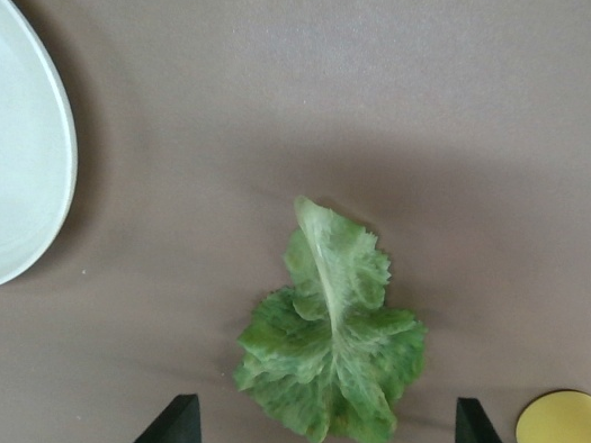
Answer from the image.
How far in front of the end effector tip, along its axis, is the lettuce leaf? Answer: 104 mm
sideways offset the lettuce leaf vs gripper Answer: left: 6 mm
